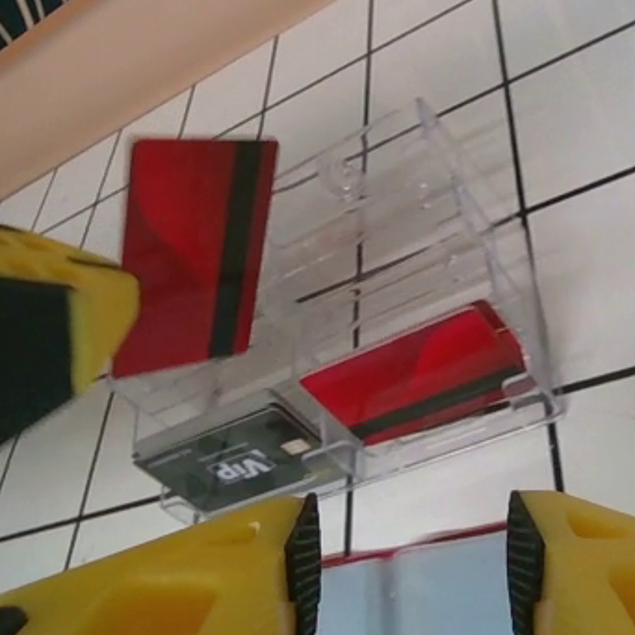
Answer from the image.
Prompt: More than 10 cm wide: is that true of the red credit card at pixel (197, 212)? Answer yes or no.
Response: No

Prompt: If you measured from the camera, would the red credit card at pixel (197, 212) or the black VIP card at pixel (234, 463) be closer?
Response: red credit card

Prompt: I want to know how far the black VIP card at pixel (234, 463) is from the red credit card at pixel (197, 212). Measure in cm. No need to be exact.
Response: 15

